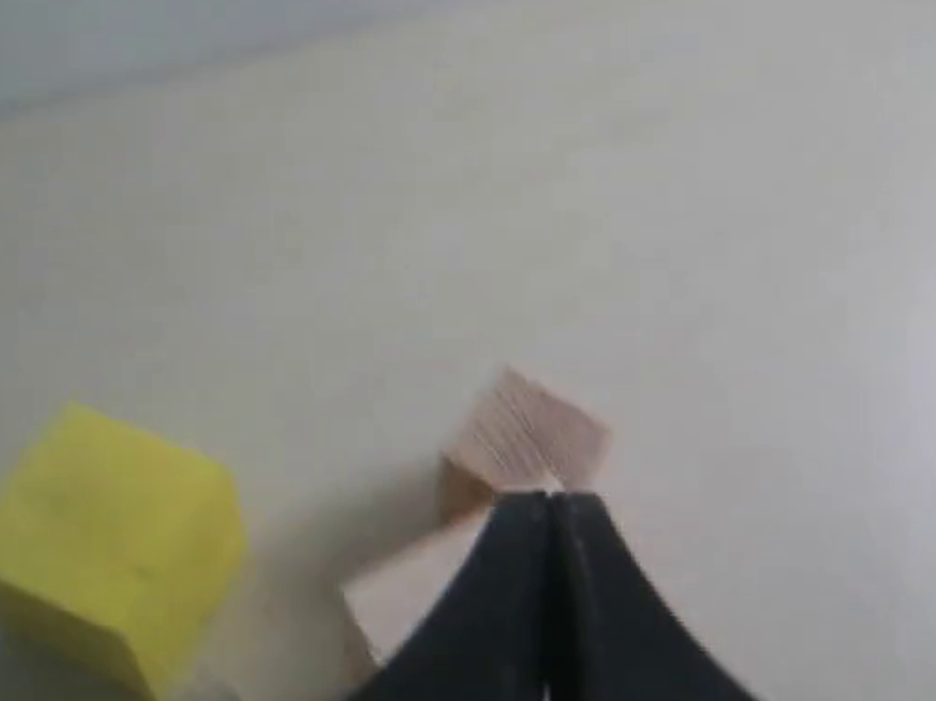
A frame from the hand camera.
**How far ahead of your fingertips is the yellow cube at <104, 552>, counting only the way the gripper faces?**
About 13.5 centimetres.

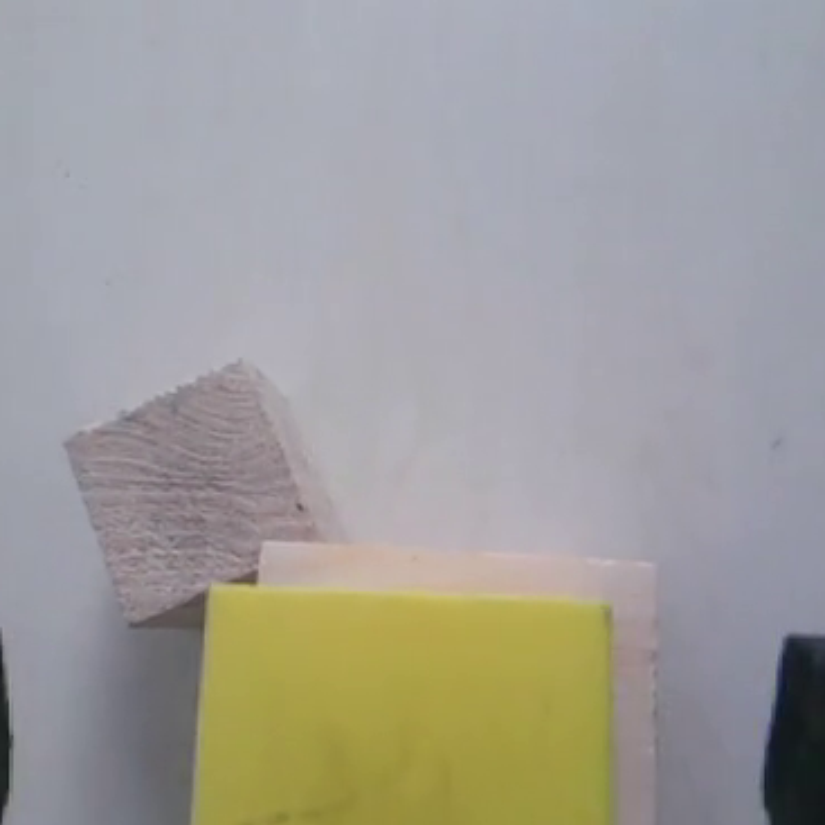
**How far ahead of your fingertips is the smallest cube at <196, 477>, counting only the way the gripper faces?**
About 13.8 centimetres.

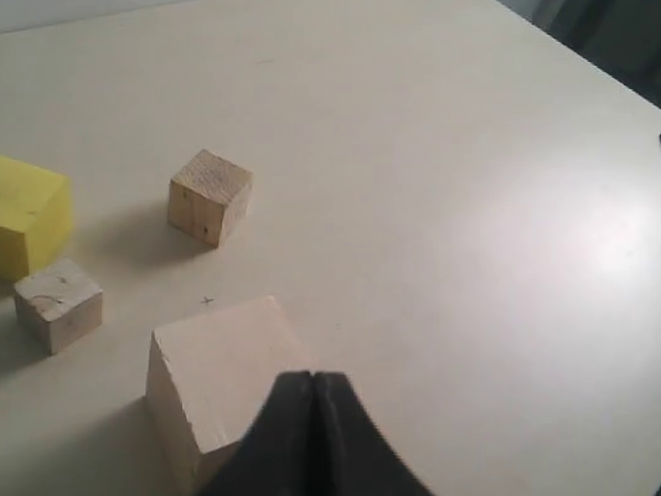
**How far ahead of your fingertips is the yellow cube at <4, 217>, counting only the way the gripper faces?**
About 27.8 centimetres.

